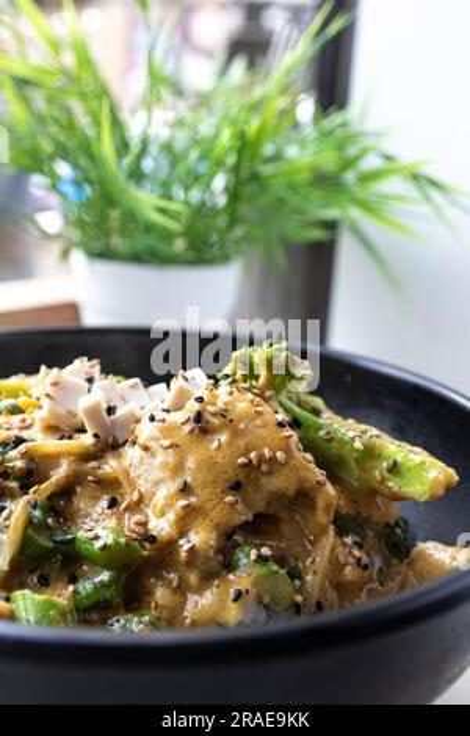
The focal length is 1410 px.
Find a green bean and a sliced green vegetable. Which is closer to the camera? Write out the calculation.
Green bean: pixel (108, 548), depth ~ 44.3 cm
Sliced green vegetable: pixel (340, 434), depth ~ 49.1 cm
Compare the depths: 44.3 < 49.1
Answer: green bean
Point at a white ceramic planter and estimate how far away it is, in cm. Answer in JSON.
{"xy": [151, 292], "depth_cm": 77.6}
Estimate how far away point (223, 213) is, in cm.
78.5
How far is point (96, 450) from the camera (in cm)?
47.6
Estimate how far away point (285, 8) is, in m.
0.975
